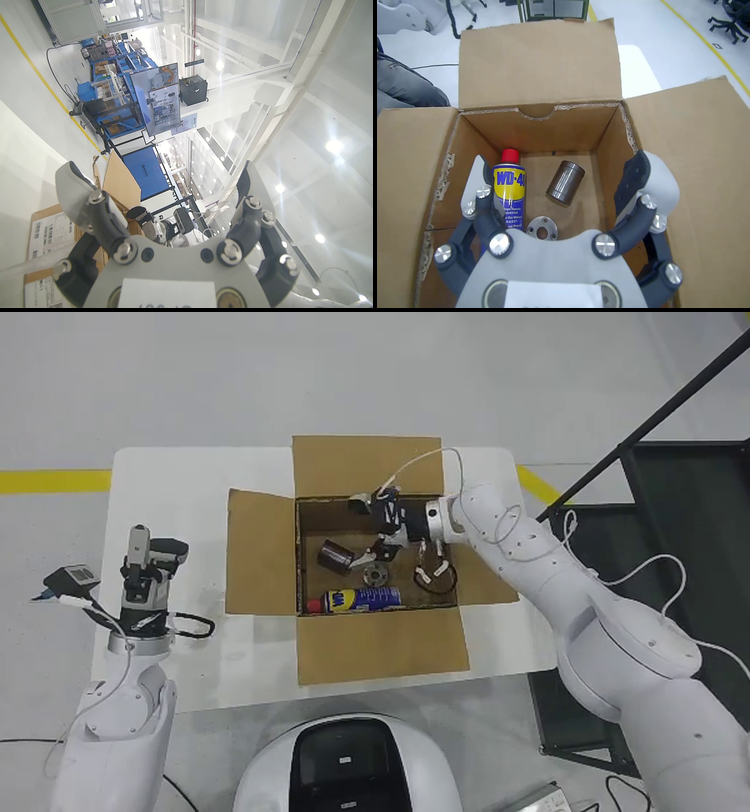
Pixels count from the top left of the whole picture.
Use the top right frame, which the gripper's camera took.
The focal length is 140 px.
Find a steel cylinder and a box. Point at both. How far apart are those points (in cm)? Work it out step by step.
Steel cylinder: pixel (564, 182), depth ≈ 24.4 cm
Box: pixel (539, 67), depth ≈ 18.4 cm
Offset across the image ≈ 17.2 cm
Depth offset = 24.4 - 18.4 = 6.0 cm
Total distance = √(offset across the image² + depth offset²) = √(17.2² + 6.0²) = 18.2 cm
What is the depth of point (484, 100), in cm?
18.6
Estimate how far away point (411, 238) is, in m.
0.119
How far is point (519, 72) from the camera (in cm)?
18.5
